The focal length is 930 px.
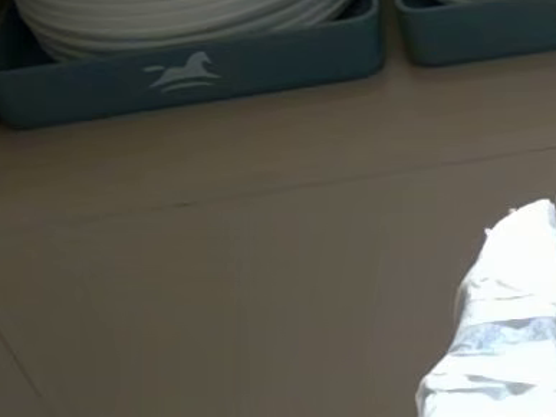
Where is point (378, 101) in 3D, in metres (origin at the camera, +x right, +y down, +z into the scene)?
(0.064, -0.067, 0.588)

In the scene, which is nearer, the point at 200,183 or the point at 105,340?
the point at 200,183

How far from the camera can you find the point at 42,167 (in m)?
0.616

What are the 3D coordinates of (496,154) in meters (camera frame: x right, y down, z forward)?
(0.129, -0.032, 0.539)

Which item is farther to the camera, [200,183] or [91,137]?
[91,137]

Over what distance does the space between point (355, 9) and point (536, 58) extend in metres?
0.132

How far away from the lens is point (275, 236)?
1.920 feet

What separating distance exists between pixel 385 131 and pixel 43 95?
22.1cm

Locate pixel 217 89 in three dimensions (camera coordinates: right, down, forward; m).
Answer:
(-0.035, -0.075, 0.621)

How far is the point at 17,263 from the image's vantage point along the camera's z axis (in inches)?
23.91

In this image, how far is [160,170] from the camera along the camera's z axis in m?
0.587

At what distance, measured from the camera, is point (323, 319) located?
62.9cm

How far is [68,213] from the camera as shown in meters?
0.583

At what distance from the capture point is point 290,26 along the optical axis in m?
0.626

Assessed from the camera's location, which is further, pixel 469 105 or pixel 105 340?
pixel 105 340

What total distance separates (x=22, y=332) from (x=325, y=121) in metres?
0.243

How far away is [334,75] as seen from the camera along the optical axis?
2.001ft

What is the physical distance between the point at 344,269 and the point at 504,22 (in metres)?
0.188

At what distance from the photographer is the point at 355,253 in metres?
0.593

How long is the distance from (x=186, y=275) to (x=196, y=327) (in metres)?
0.046

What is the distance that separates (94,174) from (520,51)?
27.5 centimetres
